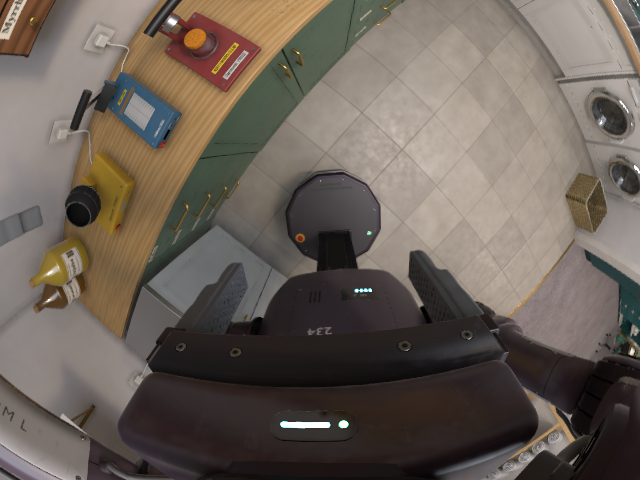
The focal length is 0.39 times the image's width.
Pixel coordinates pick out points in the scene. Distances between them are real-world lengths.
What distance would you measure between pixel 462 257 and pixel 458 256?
40 mm

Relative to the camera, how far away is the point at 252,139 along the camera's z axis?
40.69 inches

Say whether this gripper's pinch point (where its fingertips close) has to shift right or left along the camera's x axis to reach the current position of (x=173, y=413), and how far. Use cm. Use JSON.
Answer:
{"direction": "left", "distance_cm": 4.1}

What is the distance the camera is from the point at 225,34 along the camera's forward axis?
18.31 inches

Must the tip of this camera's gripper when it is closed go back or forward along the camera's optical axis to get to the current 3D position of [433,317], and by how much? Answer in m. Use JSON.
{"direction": "back", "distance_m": 0.049}

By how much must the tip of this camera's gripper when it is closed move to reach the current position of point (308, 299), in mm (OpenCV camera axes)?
(-24, 83, 263)

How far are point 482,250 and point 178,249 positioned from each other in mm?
2028

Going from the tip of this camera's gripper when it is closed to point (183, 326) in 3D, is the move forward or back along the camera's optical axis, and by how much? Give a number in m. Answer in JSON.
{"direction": "back", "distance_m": 0.065}

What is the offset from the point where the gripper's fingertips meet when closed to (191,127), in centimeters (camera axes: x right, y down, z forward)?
(-35.8, -33.0, 41.2)

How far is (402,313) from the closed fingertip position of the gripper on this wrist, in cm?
26.6

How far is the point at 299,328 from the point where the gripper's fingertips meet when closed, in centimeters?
22.6

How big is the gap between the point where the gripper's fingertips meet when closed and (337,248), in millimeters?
961

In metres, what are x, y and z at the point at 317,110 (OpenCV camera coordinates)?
(-0.015, -0.763, 1.333)

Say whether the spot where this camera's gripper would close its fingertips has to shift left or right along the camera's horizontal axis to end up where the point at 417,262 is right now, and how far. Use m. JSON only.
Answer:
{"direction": "right", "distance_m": 0.054}

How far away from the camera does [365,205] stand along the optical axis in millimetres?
1273

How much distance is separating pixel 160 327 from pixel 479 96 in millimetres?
2205

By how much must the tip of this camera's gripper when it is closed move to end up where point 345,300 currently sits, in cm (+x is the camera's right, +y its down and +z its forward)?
(3.9, 8.1, 24.5)

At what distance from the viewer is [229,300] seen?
133mm

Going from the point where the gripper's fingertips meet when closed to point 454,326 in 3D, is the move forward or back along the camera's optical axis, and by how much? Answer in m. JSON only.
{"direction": "back", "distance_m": 0.094}

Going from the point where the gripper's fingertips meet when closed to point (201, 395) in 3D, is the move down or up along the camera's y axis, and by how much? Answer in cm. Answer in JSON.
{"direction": "down", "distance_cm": 2.0}
